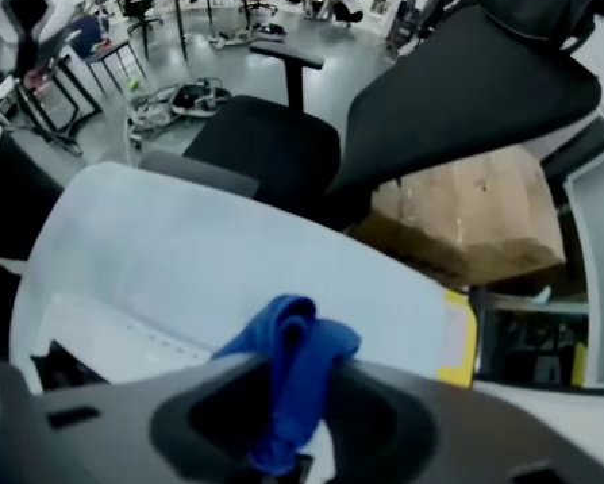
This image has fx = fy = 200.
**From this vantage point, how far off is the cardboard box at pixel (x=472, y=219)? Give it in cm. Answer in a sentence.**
The estimated depth of the cardboard box at pixel (x=472, y=219) from the camera is 59.0 cm.

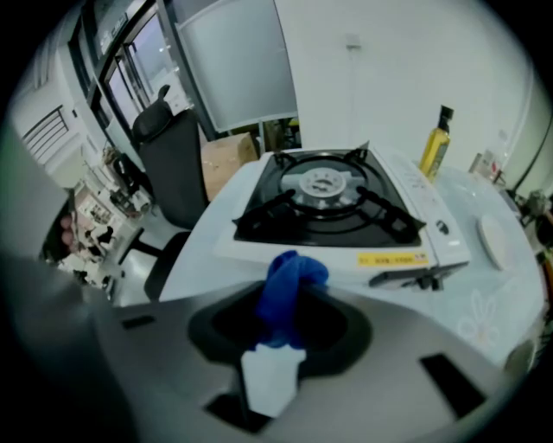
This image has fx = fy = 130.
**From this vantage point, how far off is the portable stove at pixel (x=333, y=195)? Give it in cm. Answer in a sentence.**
The estimated depth of the portable stove at pixel (x=333, y=195) from the camera is 16.0 cm.

